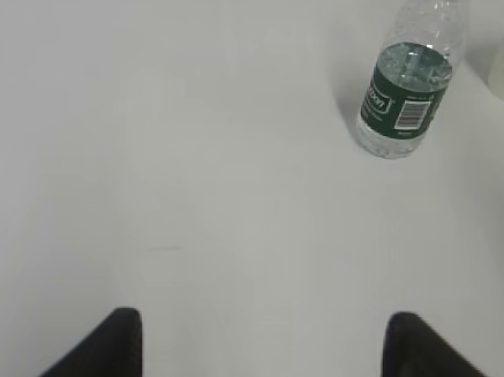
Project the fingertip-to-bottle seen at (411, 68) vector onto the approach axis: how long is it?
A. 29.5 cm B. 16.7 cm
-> A. 29.5 cm
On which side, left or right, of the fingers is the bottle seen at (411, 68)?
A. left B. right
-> B. right
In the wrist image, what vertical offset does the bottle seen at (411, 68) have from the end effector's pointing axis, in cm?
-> up: 0.9 cm
